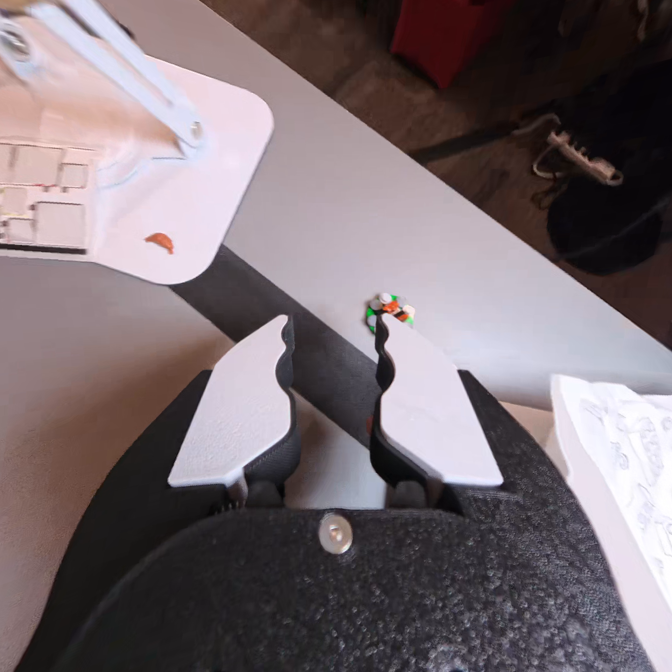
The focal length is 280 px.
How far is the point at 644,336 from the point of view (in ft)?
0.68

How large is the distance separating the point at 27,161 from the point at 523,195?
1.36 m

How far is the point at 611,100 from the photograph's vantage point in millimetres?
1037

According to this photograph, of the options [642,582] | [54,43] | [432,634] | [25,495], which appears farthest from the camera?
[54,43]

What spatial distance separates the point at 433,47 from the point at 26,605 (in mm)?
1611

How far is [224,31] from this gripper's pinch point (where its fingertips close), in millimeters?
274

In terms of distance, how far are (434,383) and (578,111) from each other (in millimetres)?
1616

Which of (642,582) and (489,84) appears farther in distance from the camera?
(489,84)

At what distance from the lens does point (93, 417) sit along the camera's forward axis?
0.17 meters

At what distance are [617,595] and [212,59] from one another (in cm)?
35.2

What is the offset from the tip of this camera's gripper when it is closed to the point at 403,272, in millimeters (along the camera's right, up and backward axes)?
(49, 37, -60)

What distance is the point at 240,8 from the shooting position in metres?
1.13

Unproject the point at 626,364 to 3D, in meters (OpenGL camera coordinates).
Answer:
(0.208, -0.021, -0.202)

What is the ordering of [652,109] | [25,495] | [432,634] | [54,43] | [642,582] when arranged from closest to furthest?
[432,634]
[642,582]
[25,495]
[54,43]
[652,109]

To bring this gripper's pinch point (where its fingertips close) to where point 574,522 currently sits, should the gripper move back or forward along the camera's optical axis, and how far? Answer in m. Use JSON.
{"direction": "back", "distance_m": 0.090}

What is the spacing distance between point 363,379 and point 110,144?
238 millimetres

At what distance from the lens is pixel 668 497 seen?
0.13 meters

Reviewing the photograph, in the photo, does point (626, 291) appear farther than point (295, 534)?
Yes

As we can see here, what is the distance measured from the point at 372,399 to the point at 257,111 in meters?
0.23

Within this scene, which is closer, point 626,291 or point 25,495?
point 25,495

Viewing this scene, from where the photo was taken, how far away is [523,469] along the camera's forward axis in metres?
0.06

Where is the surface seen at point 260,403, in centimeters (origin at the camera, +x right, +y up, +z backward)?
(-2.1, -1.9, -8.0)

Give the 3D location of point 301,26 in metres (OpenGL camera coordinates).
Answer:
(-0.139, 1.257, -1.145)

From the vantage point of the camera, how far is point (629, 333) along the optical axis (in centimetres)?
20.6

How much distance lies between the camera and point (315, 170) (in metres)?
0.21

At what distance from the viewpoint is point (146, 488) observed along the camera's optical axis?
0.198ft

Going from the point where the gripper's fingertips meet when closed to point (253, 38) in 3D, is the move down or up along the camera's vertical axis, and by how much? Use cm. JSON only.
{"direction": "up", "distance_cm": 116.2}
